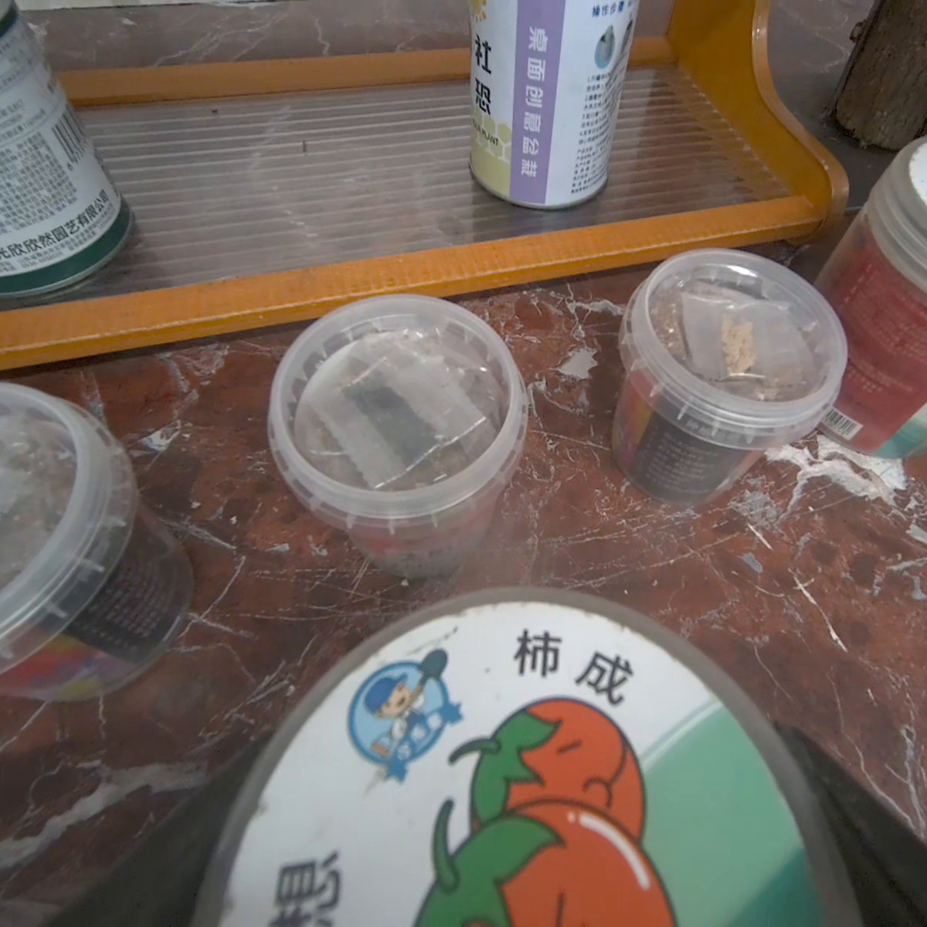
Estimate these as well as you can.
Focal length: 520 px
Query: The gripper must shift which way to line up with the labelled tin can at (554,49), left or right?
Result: right
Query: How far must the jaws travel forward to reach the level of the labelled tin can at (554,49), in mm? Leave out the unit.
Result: 193
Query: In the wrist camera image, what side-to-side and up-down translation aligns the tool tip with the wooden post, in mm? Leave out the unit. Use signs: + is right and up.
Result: 225, 158
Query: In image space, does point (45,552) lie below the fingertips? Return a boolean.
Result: False
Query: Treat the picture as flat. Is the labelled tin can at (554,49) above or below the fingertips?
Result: Above
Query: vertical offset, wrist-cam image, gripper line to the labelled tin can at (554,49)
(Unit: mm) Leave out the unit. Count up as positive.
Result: 132
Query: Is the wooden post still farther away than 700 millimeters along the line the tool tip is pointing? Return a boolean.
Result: False
